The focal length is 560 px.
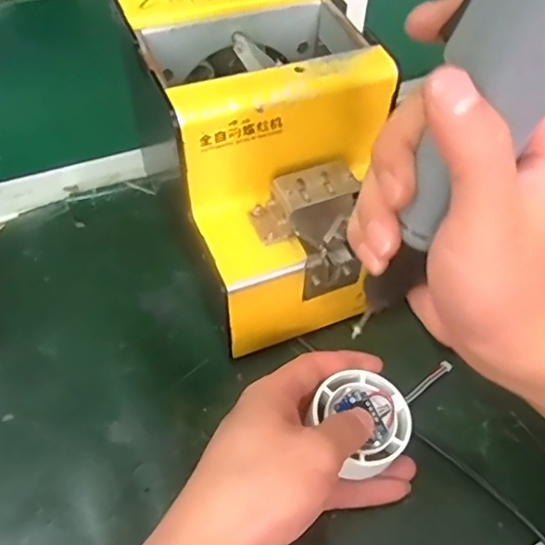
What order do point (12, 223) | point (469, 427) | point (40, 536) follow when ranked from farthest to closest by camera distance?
1. point (12, 223)
2. point (469, 427)
3. point (40, 536)

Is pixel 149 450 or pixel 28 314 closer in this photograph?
pixel 149 450

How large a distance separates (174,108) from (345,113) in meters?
0.089

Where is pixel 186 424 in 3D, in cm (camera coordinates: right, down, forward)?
(-5.0, 8.9, 32.0)

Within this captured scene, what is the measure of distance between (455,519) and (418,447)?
0.143ft

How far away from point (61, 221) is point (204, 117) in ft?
0.628

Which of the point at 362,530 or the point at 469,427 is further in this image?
the point at 469,427

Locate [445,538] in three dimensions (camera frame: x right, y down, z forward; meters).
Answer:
(0.092, 0.142, 0.282)

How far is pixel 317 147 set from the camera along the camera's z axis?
312 millimetres

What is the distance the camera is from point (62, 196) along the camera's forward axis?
0.444m

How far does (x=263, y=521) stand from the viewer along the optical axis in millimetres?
214

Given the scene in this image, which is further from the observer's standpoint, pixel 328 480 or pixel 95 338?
pixel 95 338

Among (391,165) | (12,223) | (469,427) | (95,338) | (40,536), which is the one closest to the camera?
(391,165)

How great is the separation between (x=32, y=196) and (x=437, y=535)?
37.2 centimetres

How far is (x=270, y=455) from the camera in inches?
8.87

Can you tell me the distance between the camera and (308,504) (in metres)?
0.221

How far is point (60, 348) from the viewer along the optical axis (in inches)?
14.09

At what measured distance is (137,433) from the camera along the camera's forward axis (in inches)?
12.44

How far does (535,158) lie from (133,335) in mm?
255

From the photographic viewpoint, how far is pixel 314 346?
36.0cm

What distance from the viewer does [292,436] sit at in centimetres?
23.6

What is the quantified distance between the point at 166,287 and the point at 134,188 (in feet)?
0.335

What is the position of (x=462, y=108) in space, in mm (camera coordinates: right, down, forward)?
(57, -49, 169)
